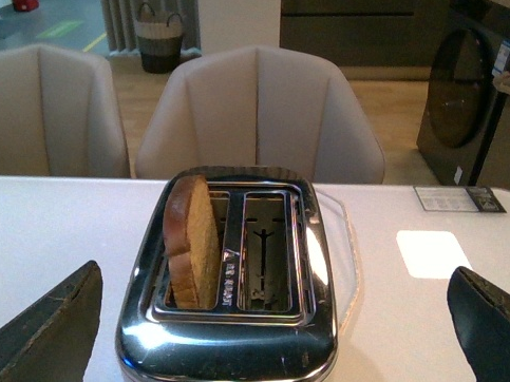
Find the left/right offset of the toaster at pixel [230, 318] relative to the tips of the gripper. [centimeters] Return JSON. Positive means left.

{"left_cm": 1.4}

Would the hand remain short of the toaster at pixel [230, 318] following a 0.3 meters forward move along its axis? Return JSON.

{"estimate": false}

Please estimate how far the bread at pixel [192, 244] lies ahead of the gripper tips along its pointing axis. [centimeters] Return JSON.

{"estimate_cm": 17.4}

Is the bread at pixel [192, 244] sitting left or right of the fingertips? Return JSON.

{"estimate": "left"}

